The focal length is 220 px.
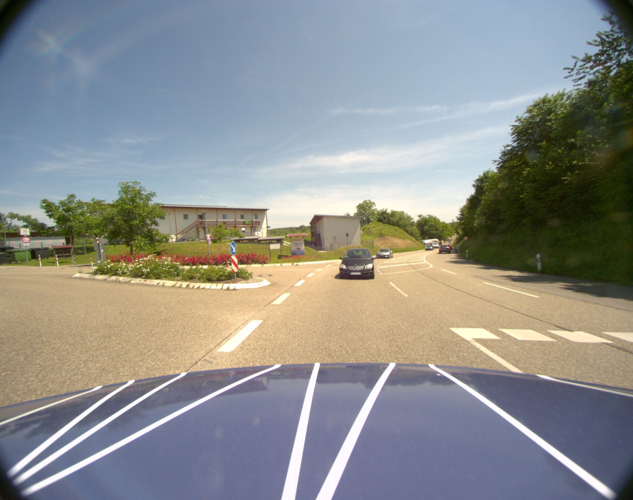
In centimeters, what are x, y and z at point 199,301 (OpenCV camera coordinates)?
(-384, 161, 722)

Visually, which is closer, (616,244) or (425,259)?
(616,244)

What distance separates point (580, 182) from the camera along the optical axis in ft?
40.8

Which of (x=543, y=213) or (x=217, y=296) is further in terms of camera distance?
(x=543, y=213)

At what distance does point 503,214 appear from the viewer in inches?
833

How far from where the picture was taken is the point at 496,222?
81.1 ft

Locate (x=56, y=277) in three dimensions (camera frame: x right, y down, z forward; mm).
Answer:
(-15297, 1472, 13005)

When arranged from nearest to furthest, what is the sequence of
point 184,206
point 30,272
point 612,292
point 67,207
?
1. point 612,292
2. point 30,272
3. point 67,207
4. point 184,206

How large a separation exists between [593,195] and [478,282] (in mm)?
10222

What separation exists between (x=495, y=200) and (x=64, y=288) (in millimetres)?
37055

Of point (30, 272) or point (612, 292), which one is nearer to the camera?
point (612, 292)

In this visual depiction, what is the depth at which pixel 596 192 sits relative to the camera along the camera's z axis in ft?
38.7

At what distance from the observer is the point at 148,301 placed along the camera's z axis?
739 centimetres

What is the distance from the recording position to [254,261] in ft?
62.6

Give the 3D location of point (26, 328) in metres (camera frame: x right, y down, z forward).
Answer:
(-6.39, 1.66, 4.87)

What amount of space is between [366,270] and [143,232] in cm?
2107

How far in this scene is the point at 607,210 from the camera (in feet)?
38.7

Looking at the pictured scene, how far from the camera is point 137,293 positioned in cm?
868

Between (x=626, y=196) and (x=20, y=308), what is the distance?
2438 cm

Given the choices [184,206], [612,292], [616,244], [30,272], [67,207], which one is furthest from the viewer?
[184,206]

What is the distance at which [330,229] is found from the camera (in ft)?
138

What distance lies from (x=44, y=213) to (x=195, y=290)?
31230mm

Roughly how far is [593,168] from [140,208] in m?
32.2
